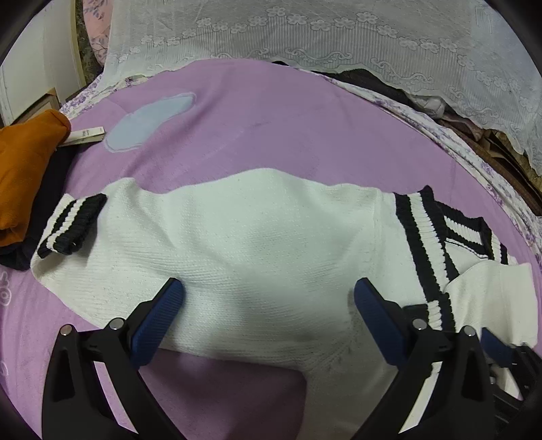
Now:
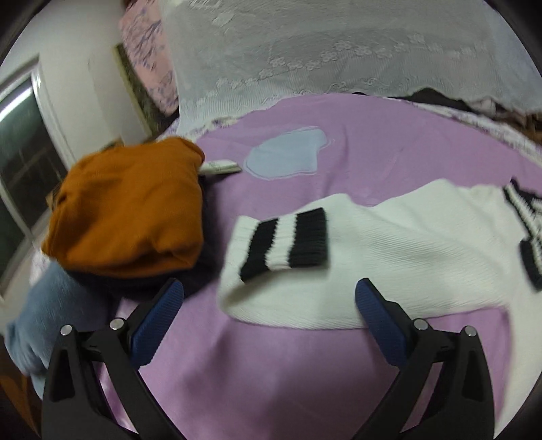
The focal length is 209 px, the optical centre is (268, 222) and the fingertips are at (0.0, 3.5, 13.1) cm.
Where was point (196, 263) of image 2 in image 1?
[24, 239]
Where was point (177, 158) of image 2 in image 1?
[29, 141]
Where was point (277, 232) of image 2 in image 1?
[68, 215]
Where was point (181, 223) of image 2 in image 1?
[10, 208]
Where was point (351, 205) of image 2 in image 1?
[126, 193]
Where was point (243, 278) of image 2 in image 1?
[40, 255]
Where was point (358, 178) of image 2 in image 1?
[185, 155]
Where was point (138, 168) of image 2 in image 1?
[4, 153]
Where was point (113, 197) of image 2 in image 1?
out of view
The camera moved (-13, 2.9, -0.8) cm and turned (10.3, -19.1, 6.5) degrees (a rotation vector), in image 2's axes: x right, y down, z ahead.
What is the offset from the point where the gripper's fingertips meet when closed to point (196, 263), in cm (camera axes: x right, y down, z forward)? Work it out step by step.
Same point in image 1: (24, 239)
Lens distortion: too large to triangulate
Depth ≈ 17.3 cm
Right of the camera ≈ -6.3 cm
Down from the camera ≈ 3.7 cm
Offset = (right, down, depth) − fingertips = (-6.3, 3.7, 17.3) − (0.0, 3.5, 13.1) = (-6.3, 0.2, 4.2) cm
Between the fingers? no
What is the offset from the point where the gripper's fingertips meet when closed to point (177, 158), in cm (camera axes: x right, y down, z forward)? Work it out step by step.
Same point in image 1: (29, 141)
Lens distortion: too large to triangulate
Depth ≈ 20.3 cm
Right of the camera ≈ -9.8 cm
Down from the camera ≈ -6.8 cm
Offset = (right, down, depth) − fingertips = (-9.8, -6.8, 20.3) − (0.0, 3.5, 13.1) = (-9.8, -10.3, 7.2) cm
Between the fingers? no
